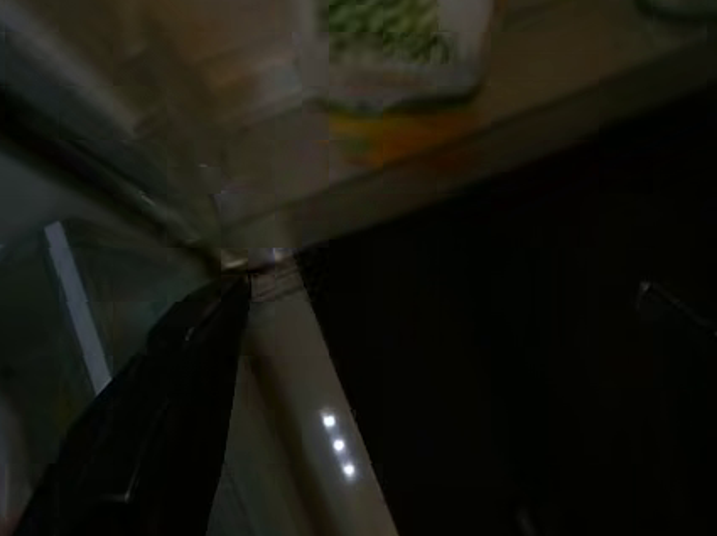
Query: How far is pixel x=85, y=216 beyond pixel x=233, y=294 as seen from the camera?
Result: 11.7 inches
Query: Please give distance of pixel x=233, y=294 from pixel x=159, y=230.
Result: 15.2 inches
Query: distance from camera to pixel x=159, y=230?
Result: 18.6 inches
